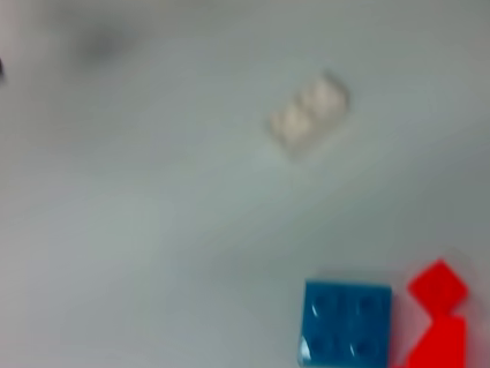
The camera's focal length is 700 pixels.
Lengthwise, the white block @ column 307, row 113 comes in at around 3.7 centimeters.
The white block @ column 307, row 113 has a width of 1.9 centimeters.
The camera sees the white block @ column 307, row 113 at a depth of 27.6 centimeters.
